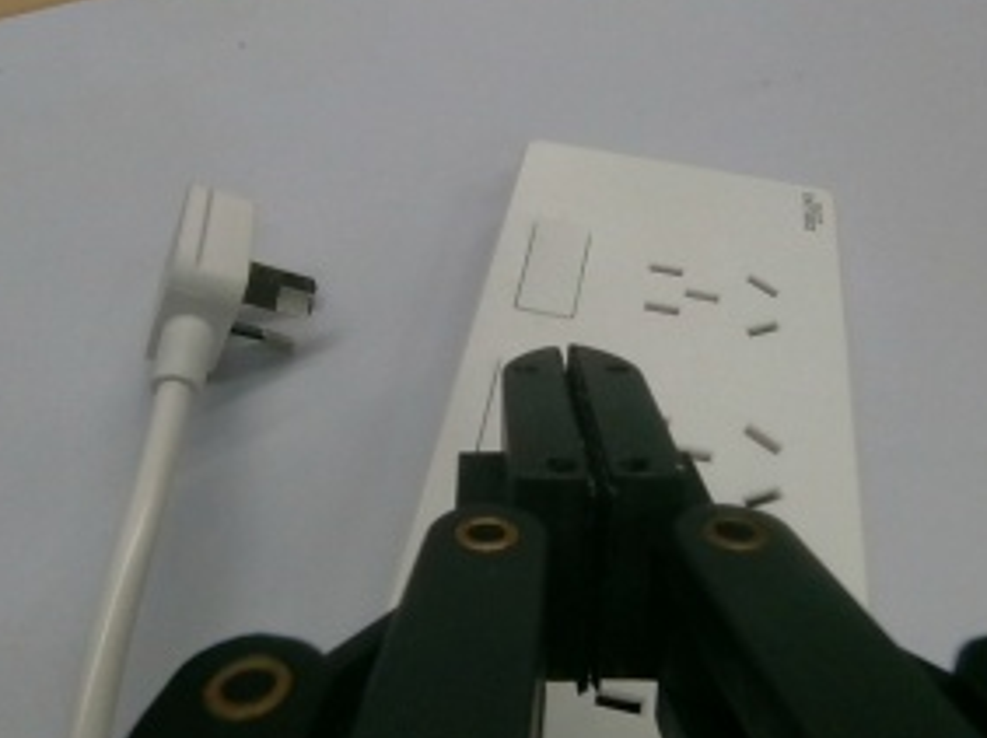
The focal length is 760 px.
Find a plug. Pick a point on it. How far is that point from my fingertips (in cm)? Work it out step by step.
Where the fingertips would meet: pixel (551, 418), depth ~ 11.4 cm
Plug: pixel (215, 281), depth ~ 16.6 cm
Forward = object depth - fingertip depth = 16.6 - 11.4 = 5.2 cm
Right of the fingertips ~ -6.9 cm
Down from the fingertips ~ -2.6 cm
Straight-line distance = sqrt(forward**2 + right**2 + down**2) = sqrt(5.2**2 + (-6.9)**2 + (-2.6)**2) = 9.0 cm
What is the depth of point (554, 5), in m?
0.30
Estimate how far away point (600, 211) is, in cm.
19.5
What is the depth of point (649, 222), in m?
0.19
